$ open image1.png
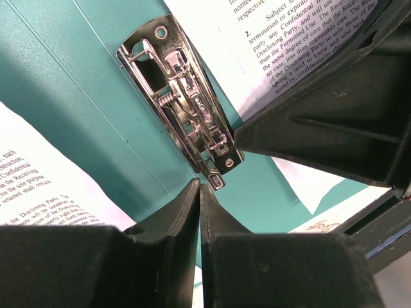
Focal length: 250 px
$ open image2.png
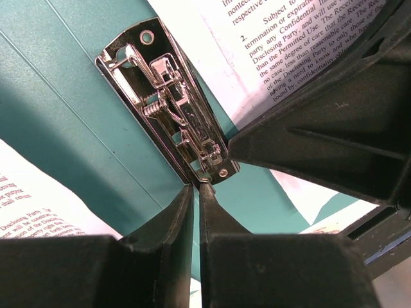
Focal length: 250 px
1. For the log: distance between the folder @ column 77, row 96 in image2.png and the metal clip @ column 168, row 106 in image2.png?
4.1 cm.
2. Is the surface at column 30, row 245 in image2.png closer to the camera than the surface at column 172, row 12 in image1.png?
Yes.
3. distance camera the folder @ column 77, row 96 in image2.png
11.1 cm.
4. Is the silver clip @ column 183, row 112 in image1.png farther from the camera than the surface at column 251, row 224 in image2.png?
No.
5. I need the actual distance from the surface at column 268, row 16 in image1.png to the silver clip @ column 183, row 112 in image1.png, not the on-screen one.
6.6 cm.
